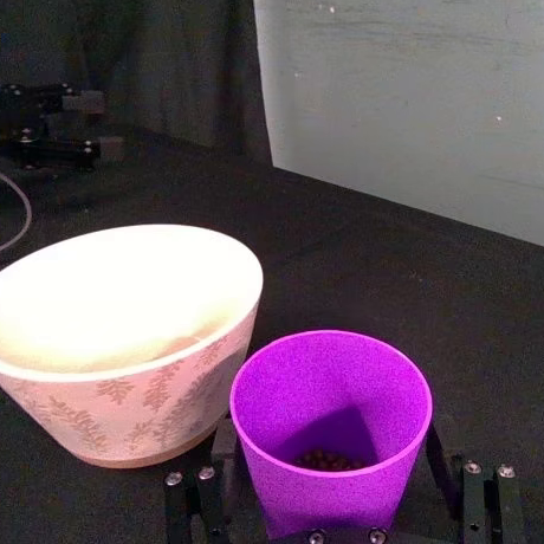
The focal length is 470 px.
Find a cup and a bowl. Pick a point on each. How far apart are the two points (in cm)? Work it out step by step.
Cup: at (334, 421), depth ≈ 16.5 cm
Bowl: at (103, 302), depth ≈ 27.4 cm
Difference across the image ≈ 13.3 cm
Depth difference = 27.4 - 16.5 = 10.9 cm
Total distance = √(difference across the image² + depth difference²) = √(13.3² + 10.9²) = 17.2 cm
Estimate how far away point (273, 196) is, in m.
0.521
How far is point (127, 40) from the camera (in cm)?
81.9
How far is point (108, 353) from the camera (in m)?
0.273
